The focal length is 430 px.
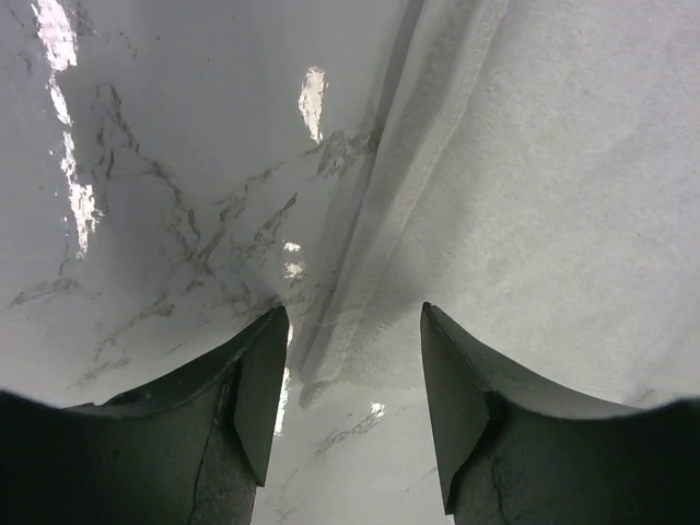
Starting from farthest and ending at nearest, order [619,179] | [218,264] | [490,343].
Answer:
[490,343] > [619,179] > [218,264]

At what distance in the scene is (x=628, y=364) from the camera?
10.16 inches

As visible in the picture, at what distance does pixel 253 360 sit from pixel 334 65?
0.260 feet

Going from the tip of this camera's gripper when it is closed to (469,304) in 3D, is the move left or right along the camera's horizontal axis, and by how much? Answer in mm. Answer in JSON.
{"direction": "right", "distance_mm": 49}

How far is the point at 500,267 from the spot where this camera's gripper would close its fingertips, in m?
0.065

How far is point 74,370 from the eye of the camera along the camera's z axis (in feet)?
0.435

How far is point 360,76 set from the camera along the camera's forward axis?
0.387ft

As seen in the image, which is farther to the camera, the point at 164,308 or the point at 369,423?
the point at 369,423

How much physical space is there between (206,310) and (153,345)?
0.021 m

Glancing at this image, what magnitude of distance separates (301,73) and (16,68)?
0.204 ft

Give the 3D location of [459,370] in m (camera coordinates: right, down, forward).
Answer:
(0.023, 0.023, 0.094)

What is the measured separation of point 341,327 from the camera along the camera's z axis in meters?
0.166

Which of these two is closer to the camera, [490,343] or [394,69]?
[394,69]

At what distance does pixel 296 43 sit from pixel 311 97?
0.55 inches

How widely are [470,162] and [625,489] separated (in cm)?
11.6

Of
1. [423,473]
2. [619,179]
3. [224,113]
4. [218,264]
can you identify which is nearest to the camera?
[224,113]

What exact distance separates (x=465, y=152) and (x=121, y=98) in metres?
0.100

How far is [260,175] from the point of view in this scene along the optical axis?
0.401ft

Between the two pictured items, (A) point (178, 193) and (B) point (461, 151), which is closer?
(A) point (178, 193)

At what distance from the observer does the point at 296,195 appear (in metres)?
0.130

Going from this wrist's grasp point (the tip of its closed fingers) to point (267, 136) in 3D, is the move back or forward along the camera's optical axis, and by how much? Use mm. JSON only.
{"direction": "back", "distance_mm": 32}

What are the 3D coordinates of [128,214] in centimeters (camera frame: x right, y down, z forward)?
(-6.1, -1.3, 11.4)

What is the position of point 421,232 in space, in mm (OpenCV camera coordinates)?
(23, -11, 154)

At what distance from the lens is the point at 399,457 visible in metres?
0.238

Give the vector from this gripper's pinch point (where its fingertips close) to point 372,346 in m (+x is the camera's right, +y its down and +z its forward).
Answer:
(0.008, 0.016, 0.030)

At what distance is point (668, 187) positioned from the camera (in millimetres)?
177

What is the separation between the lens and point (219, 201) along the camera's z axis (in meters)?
0.122
